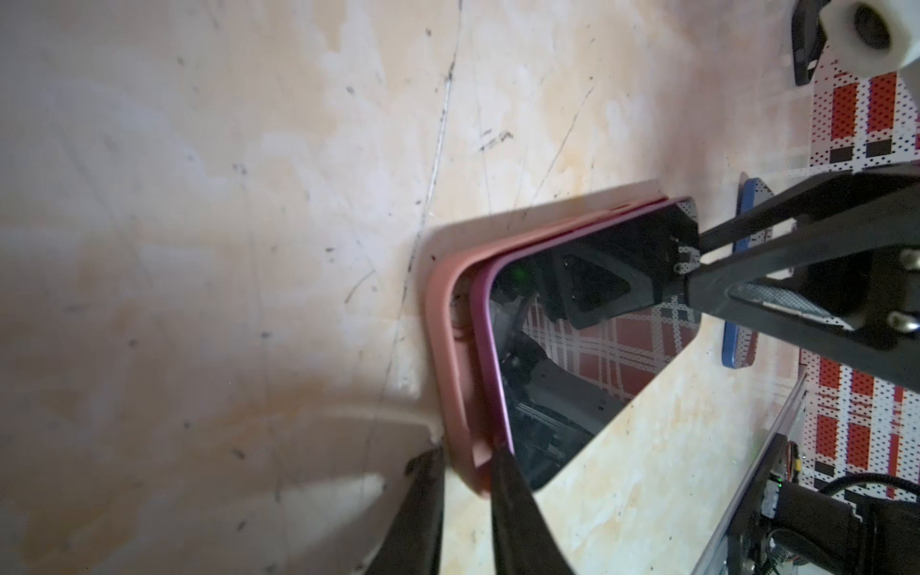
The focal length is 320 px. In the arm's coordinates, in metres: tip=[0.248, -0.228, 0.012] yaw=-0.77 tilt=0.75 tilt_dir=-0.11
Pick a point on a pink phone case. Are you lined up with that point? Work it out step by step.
Pink phone case: pixel (467, 422)
Spot straight below the gripper: (459, 468)
Error right in the image ≈ 0.003 m
Error up in the image ≈ 0.011 m
Image right, in the arm's axes = (cos(yaw), sin(yaw)) = (cos(-0.77), sin(-0.77)) = (0.718, -0.696)
Image up, in the arm's axes = (-sin(yaw), cos(yaw)) = (0.696, 0.718)
Move = error right × image right + error up × image up = 0.003 × (0.718, -0.696) + 0.011 × (0.696, 0.718) = (0.010, 0.006) m
Goal = tip + move = (0.248, -0.228) + (0.010, 0.006) = (0.258, -0.222) m
Distance to move = √(0.010² + 0.006²) = 0.012 m
Lined up (within 0.02 m)? 0.012 < 0.02, so yes
